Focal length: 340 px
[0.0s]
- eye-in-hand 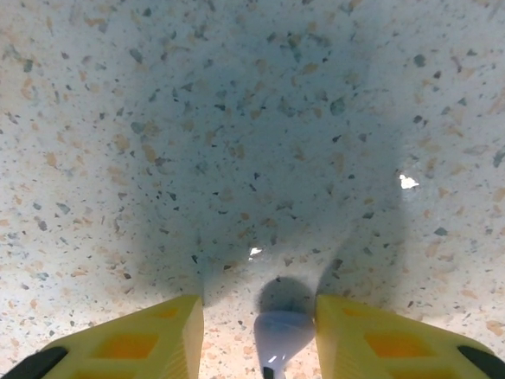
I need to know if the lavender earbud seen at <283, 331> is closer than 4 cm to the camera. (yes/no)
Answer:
no
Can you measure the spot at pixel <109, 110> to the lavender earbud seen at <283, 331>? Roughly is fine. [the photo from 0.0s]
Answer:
Around 7 cm.
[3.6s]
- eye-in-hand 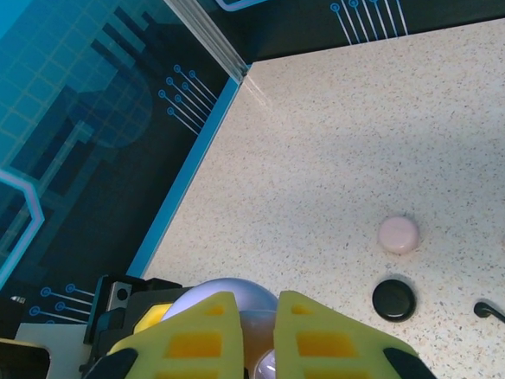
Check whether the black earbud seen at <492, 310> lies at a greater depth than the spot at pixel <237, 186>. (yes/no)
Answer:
no
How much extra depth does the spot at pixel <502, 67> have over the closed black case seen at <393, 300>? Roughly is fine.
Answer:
The spot at pixel <502, 67> sits 8 cm further back.
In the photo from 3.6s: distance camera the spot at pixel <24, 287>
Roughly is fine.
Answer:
61 cm or so.
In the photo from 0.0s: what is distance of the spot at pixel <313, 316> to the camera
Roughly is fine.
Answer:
Approximately 10 cm.
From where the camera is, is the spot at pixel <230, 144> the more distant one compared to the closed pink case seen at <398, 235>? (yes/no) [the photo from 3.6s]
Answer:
yes
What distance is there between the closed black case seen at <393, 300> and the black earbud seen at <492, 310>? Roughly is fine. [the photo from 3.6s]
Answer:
The distance is about 10 cm.
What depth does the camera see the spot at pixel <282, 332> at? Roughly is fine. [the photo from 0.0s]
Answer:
Roughly 9 cm.
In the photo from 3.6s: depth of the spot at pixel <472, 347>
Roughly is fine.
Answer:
About 35 cm from the camera.
